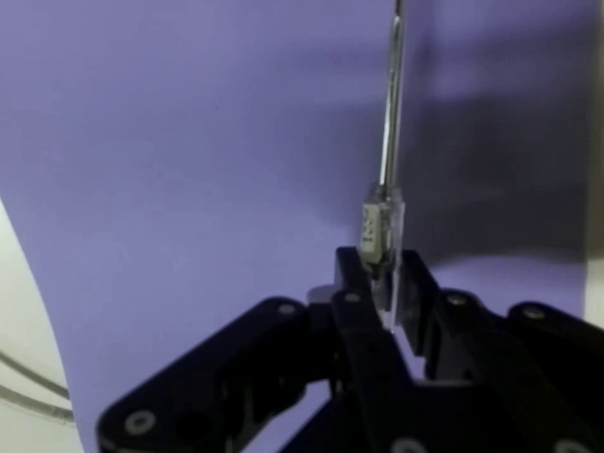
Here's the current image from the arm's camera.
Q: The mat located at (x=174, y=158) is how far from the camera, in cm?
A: Around 19.8cm.
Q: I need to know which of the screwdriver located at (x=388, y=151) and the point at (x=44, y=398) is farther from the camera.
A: The point at (x=44, y=398).
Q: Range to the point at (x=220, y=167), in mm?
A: Around 194mm.
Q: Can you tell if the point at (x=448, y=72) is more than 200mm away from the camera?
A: Nope.
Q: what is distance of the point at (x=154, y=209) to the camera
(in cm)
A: Around 21.1cm.
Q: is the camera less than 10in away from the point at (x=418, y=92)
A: Yep.
